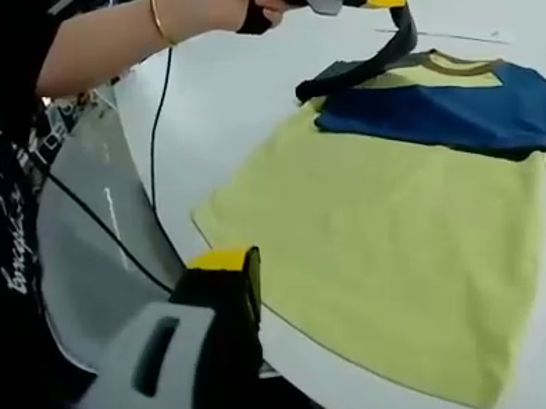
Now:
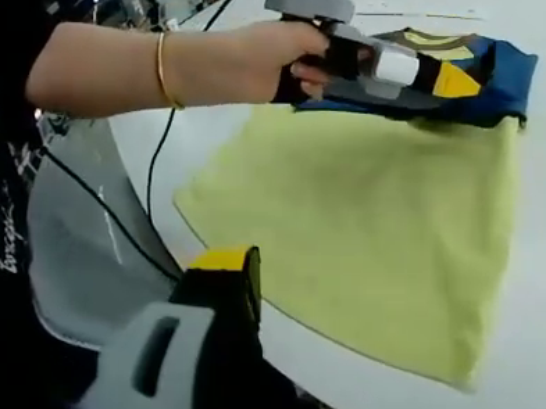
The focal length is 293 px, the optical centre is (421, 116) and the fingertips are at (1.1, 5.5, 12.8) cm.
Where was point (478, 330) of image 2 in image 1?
[506, 362]
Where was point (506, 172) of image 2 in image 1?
[534, 207]
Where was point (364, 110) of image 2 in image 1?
[391, 135]
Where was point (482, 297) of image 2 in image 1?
[511, 331]
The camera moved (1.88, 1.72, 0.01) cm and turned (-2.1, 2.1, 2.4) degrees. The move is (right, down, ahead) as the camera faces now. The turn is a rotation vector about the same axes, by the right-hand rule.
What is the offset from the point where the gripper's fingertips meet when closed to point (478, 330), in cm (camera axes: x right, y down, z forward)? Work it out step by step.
Same point in image 1: (506, 362)
Lens distortion: too large to triangulate
Depth ~ 14.8 cm
Right of the camera ~ 3.7 cm
Down from the camera ~ 13.8 cm
From the fingertips = (right, down, depth) - fingertips = (3.7, 13.8, 14.8) - (1.1, 5.5, 12.8) = (2.6, 8.3, 2.0) cm
Would closing now pinch that exact spot? no
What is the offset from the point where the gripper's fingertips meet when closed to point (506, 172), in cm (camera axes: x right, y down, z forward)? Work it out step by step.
Same point in image 1: (534, 207)
Lens distortion: too large to triangulate
Depth ~ 23.7 cm
Right of the camera ~ 7.2 cm
Down from the camera ~ 4.8 cm
From the fingertips = (right, down, depth) - fingertips = (7.2, 4.8, 23.7) - (1.1, 5.5, 12.8) = (6.1, -0.7, 10.9) cm
Would closing now pinch that exact spot? no
